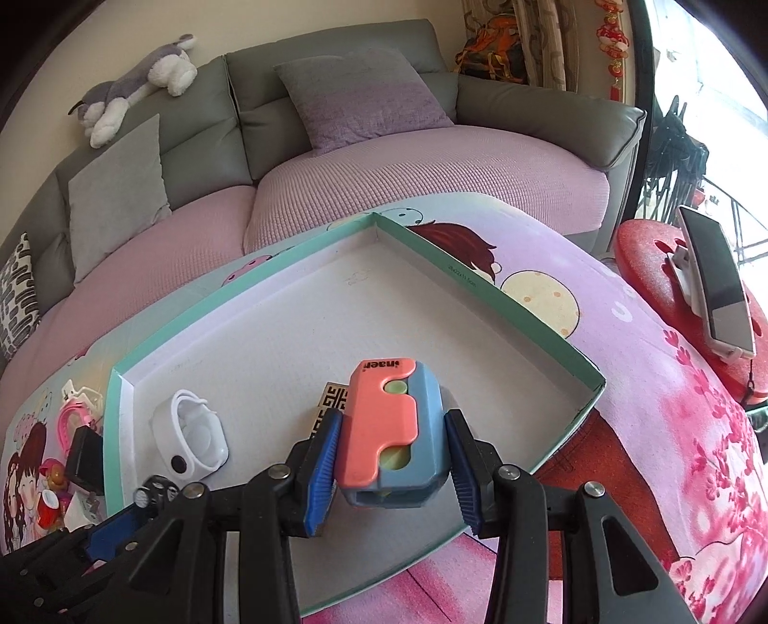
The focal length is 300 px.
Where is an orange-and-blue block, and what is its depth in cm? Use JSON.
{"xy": [393, 460], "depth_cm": 9.6}
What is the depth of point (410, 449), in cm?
9.8
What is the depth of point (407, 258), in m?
0.238
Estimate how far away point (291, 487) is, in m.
0.074
